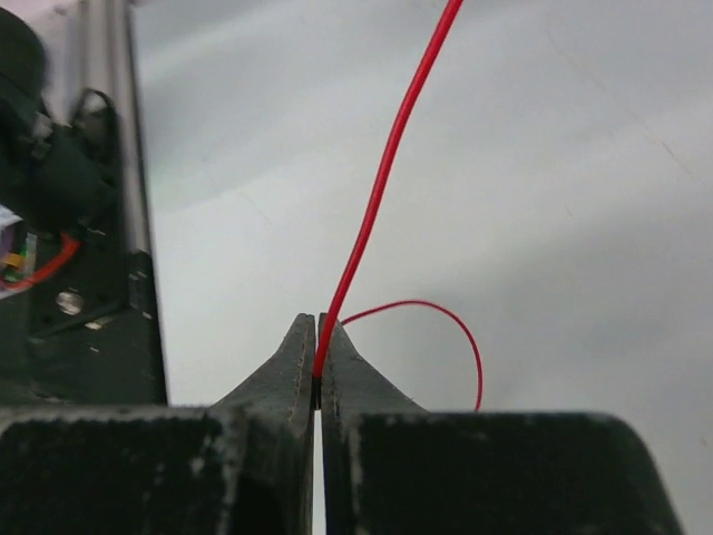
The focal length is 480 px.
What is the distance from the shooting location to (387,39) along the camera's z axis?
36.7 cm

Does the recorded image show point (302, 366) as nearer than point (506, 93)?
Yes

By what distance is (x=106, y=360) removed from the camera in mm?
277

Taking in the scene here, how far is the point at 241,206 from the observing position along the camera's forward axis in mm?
318

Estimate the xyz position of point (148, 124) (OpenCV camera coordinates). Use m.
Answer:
(-0.169, -0.116, 0.376)

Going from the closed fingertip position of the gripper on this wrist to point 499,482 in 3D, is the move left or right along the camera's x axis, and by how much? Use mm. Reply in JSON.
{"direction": "right", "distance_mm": 22}

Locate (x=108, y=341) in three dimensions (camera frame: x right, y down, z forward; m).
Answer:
(-0.152, 0.045, 0.282)

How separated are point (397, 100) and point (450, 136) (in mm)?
51

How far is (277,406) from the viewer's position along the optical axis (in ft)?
0.257

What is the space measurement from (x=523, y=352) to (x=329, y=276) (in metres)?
0.111

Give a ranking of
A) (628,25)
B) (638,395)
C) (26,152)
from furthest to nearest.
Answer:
(628,25) > (26,152) > (638,395)

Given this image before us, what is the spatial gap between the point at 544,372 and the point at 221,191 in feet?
0.755

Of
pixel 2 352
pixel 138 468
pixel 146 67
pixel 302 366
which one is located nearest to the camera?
pixel 138 468

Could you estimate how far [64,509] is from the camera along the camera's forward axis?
29mm

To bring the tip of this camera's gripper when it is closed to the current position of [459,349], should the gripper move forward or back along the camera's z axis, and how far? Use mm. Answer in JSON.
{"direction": "forward", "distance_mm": 98}

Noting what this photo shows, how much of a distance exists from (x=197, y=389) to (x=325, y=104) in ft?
0.709

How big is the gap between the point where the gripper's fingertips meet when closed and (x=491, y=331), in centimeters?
12.8

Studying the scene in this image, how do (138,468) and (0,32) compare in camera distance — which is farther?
(0,32)

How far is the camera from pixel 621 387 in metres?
0.225

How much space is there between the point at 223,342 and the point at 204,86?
22.9 centimetres

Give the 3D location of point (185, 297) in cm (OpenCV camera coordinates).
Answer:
(-10.7, 1.8, 29.2)

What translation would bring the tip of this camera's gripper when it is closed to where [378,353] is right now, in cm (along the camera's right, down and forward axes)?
(2.3, 2.7, 10.4)

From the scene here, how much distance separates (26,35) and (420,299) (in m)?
0.262

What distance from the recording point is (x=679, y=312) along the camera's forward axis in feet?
0.776

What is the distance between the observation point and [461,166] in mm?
299

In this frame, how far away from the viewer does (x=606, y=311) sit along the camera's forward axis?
24.3 cm

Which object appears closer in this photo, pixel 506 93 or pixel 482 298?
pixel 482 298
